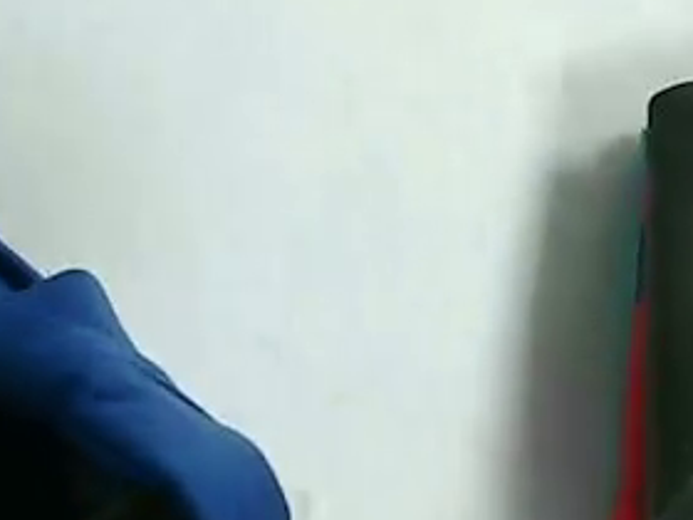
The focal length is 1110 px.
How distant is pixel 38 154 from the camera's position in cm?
28.1

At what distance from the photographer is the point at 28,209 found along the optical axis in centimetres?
27.9

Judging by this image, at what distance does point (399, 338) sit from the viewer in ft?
0.909

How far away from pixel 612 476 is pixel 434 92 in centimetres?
10.6

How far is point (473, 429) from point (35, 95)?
0.454ft

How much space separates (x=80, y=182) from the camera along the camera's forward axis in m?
0.280

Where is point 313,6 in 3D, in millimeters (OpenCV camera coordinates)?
(-9, -65, 291)

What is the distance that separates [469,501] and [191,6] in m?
0.143

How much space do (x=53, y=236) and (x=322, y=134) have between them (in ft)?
0.238

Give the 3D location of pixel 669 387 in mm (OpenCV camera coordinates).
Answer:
(67, 27, 233)

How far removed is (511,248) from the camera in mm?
282

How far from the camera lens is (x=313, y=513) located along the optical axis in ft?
0.880

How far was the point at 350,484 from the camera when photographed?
0.270 meters

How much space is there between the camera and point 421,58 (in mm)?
290

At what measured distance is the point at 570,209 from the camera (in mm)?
284

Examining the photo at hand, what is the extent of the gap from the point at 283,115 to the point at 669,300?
0.350ft

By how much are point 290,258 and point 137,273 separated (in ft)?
0.126

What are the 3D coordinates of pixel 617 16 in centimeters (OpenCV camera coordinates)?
(6.9, -6.2, 29.4)
